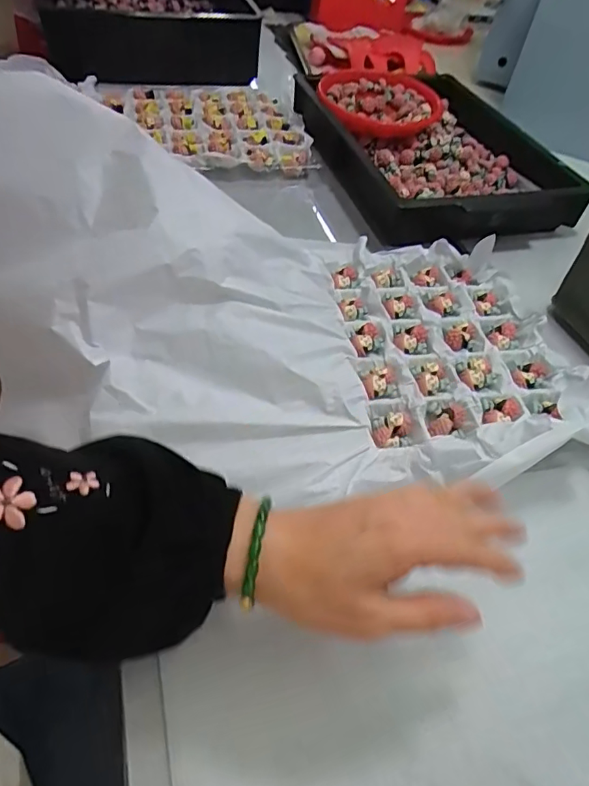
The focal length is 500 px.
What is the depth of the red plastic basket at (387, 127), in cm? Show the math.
Opposite edges: (318, 98), (443, 112)
Physical span ~ 18.5 cm
Span in the image = sqrt((443 - 318)**2 + (112 - 98)**2) = 126 px
Distance = focal length * physical span / span in the image = 500 * 18.5 / 126 = 73.4 cm
